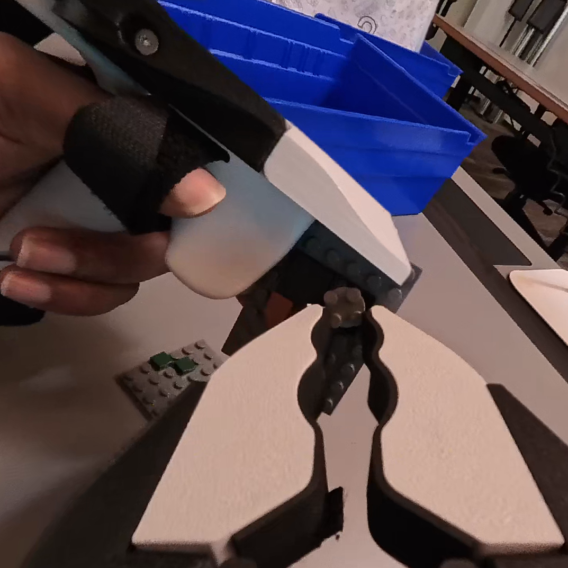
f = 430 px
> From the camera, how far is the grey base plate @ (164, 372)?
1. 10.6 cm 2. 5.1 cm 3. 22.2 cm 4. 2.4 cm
3.
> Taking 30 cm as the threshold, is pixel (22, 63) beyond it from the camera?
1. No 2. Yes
1.
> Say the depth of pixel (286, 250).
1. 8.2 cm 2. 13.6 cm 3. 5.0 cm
2.
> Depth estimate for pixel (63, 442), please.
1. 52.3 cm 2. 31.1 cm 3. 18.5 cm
3.
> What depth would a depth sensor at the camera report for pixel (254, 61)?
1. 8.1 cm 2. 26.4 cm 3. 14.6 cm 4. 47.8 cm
4.
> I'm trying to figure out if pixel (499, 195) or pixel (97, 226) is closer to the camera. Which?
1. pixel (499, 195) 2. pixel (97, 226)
2.
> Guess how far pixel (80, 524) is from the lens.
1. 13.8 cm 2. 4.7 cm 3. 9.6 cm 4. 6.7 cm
4.
